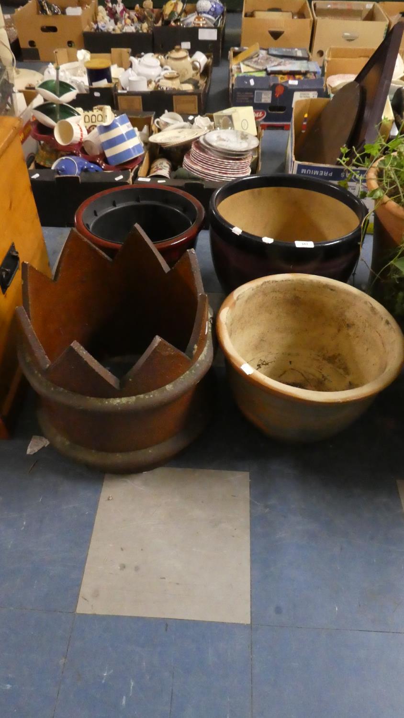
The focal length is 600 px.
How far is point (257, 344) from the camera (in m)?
1.484
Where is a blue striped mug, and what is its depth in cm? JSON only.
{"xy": [120, 140], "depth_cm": 191.8}
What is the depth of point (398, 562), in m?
1.249
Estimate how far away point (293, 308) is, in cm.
143.5
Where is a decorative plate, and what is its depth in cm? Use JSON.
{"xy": [231, 140], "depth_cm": 200.8}
